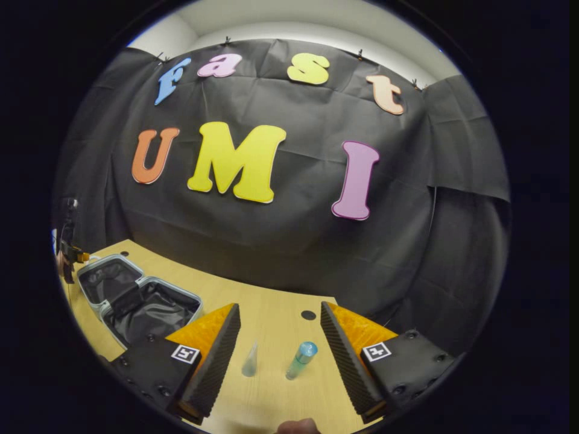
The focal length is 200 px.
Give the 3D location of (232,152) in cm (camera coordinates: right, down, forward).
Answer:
(-21.2, -28.7, 70.5)

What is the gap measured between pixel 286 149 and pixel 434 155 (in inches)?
27.82

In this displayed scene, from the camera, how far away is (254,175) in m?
0.71

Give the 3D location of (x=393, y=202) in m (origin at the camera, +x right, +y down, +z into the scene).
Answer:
(0.426, -0.075, 0.734)

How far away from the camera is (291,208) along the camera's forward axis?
0.72m

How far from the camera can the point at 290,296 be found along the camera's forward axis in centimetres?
73.2

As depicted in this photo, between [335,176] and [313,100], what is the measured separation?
1.224 ft

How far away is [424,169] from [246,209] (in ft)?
2.65

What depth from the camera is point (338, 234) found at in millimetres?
746

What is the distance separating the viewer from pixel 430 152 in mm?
720

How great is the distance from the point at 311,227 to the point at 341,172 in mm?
258

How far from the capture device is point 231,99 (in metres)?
0.66

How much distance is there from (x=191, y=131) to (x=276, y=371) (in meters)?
0.99

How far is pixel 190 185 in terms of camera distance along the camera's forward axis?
709 millimetres

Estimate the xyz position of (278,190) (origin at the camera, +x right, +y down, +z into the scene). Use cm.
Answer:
(-3.7, -11.3, 72.2)

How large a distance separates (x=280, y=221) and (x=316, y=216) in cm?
13.3

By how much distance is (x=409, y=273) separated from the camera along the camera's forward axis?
79.4 cm

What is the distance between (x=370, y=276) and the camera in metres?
0.78
